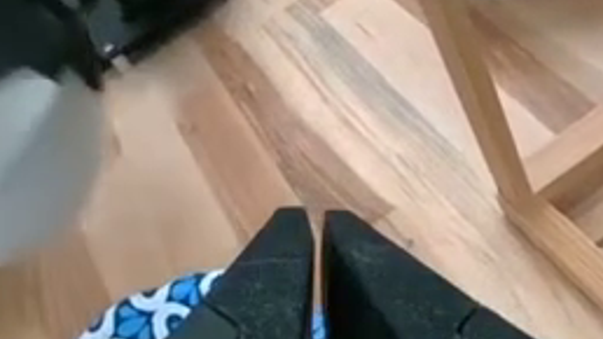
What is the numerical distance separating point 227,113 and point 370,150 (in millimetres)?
123

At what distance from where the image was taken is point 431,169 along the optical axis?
0.428 m

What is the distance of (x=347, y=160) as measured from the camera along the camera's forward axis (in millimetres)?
457

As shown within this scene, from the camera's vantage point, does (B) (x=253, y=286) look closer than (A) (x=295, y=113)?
Yes

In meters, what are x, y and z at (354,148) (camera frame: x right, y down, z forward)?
(0.031, -0.013, 0.462)

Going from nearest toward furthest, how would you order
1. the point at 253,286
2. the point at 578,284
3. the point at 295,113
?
the point at 253,286 < the point at 578,284 < the point at 295,113

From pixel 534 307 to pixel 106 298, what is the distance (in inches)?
10.11

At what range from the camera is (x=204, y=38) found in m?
0.594

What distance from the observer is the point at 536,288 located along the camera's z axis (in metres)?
0.362

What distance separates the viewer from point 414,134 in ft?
1.469

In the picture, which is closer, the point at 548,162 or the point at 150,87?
the point at 548,162

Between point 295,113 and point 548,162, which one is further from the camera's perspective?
point 295,113

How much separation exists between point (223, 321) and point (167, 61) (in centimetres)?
54.7

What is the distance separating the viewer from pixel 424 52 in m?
0.485

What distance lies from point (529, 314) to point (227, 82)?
282 mm

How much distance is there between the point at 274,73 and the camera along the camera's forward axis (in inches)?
20.98

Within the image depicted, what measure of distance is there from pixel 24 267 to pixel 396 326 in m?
0.499

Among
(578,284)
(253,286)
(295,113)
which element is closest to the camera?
(253,286)

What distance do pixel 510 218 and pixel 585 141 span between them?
0.170ft

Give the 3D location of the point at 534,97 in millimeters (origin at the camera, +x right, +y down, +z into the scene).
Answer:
(129, -41, 428)

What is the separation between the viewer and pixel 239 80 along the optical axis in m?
0.546

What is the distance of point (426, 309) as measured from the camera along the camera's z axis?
0.242 ft

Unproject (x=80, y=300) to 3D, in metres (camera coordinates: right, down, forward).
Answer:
(-0.142, 0.083, 0.482)
